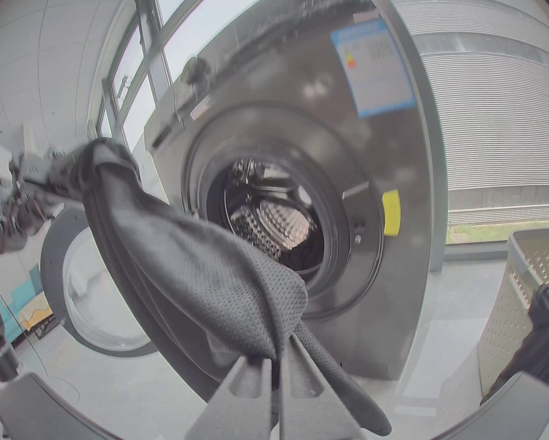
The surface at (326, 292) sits 31 cm from the camera.
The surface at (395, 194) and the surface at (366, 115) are 10 cm apart.
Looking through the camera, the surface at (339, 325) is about 32 cm away.
